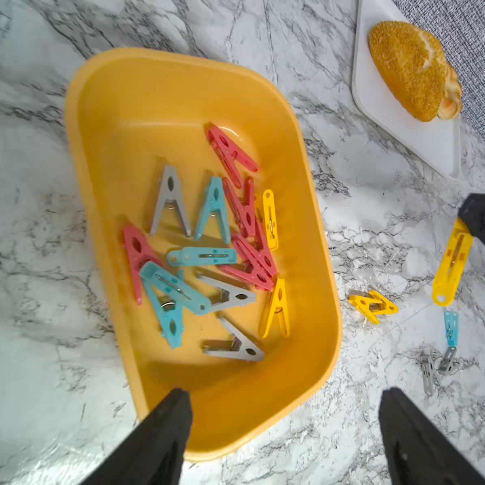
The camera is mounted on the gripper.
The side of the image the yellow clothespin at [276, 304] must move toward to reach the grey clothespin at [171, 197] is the left.
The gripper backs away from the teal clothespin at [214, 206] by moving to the right.
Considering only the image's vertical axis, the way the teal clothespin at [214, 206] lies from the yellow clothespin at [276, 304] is up.
